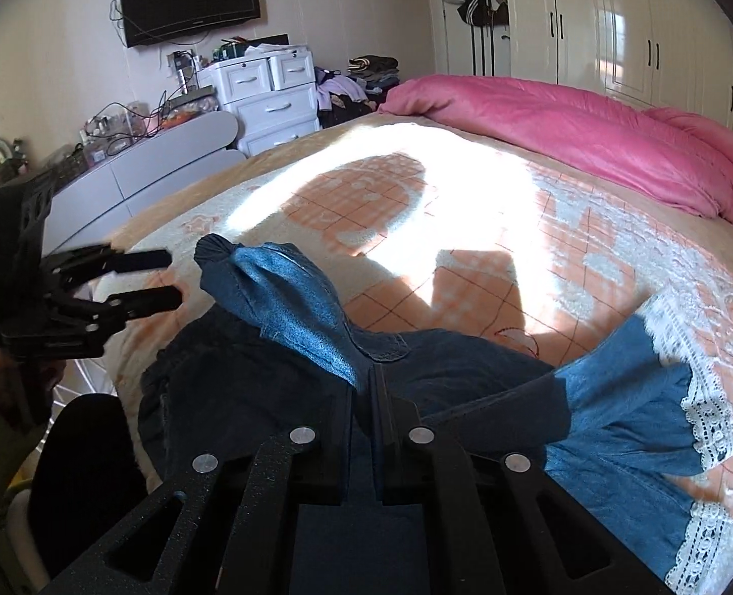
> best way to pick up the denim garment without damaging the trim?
Grip it by the plain denim and keep the jaws off the lace so it doesn't snag.
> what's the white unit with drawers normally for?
storing clothes and small items
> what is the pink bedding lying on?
the bed
> which is nearer, the grey curved cabinet at <155, 165> or the rolled pink duvet at <584, 125>
rolled pink duvet
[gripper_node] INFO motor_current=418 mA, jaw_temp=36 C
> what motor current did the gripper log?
418 mA
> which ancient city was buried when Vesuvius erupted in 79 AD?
Pompeii was buried by the eruption, along with nearby towns such as Herculaneum.
